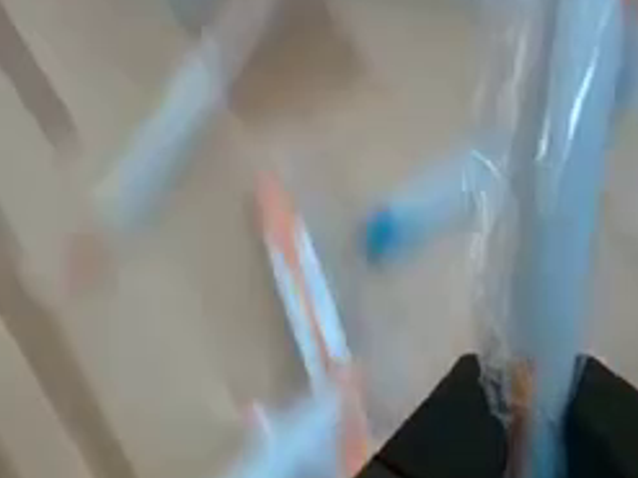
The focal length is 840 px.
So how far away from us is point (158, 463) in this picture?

The camera is 240 mm from point (158, 463).

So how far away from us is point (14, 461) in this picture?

The camera is 240 mm from point (14, 461).

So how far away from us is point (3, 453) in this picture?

The camera is 240 mm from point (3, 453).

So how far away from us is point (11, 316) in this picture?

The camera is 250 mm from point (11, 316).

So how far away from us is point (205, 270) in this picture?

The camera is 255 mm from point (205, 270).

